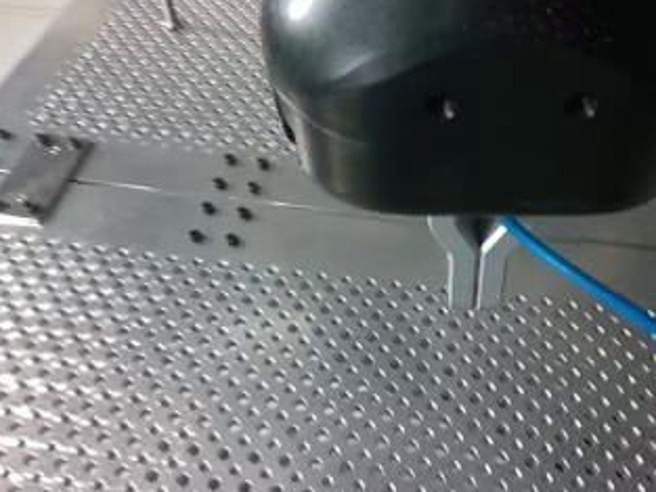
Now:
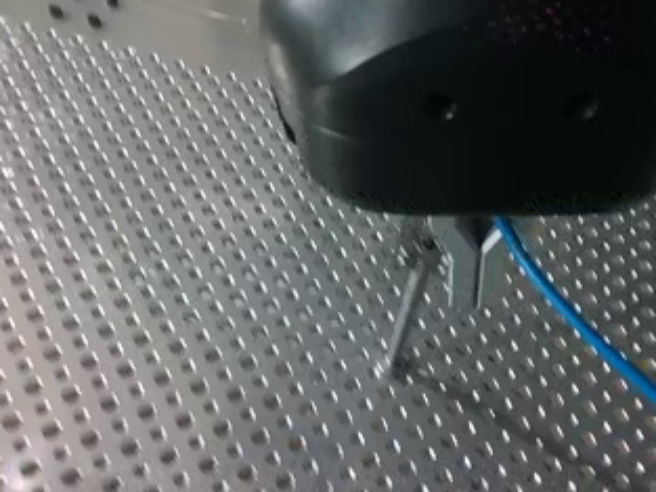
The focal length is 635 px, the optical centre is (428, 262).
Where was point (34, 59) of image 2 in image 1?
[190, 298]
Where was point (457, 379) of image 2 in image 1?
out of view
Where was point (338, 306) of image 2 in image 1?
out of view
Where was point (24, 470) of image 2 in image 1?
out of view
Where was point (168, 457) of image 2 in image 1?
out of view
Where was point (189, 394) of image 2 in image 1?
out of view
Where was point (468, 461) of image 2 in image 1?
out of view
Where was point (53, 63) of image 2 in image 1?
[208, 300]
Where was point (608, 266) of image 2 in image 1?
out of view
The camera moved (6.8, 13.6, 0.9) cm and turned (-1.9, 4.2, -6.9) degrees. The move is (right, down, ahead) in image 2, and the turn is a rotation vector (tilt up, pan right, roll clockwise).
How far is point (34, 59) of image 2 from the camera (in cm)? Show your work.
Match in image 1: (190, 298)
Lens distortion: small
With the camera's turn undone = (190, 298) rotated by (1.9, -4.2, 6.9) degrees = (134, 245)
Disparity in y = 245 - 59 = 186 px
Pixels from centre = 245 - 262 = -17 px
Depth = (focal length * move down - pixels from centre * move ahead) / disparity = (635 * 13.6 - (-17) * 0.9) / 186 = (8636 - (-15.3)) / 186 = 8651.3 / 186 = 46.5 cm
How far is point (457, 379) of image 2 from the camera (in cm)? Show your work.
Match in image 1: out of view, so can't triangulate
Depth by eye ~ 38.0 cm
